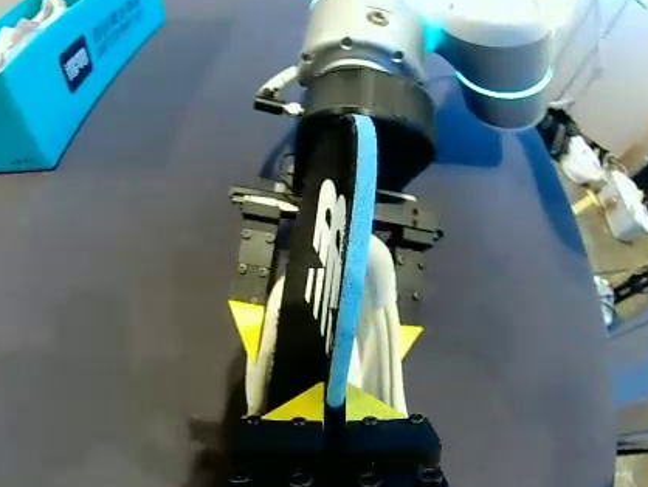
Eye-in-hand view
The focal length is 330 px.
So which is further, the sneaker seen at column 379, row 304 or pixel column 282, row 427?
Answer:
Comparing pixel column 282, row 427 and the sneaker seen at column 379, row 304, the more distant object is the sneaker seen at column 379, row 304.
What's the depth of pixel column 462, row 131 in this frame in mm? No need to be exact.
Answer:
The z-distance from the camera to pixel column 462, row 131 is 382 mm.
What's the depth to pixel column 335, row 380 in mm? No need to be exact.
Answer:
In camera coordinates, pixel column 335, row 380 has a depth of 96 mm.
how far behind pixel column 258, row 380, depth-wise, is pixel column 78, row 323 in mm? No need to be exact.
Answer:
From the camera, pixel column 78, row 323 is more distant than pixel column 258, row 380 by 66 mm.
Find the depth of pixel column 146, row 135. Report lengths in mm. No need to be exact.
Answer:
From where the picture was taken, pixel column 146, row 135 is about 301 mm away.
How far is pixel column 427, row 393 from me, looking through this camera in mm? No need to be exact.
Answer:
Pixel column 427, row 393 lies at roughly 221 mm from the camera.
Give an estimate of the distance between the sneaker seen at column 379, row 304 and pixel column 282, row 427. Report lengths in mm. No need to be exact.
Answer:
Going straight from the sneaker seen at column 379, row 304 to pixel column 282, row 427 covers 73 mm.
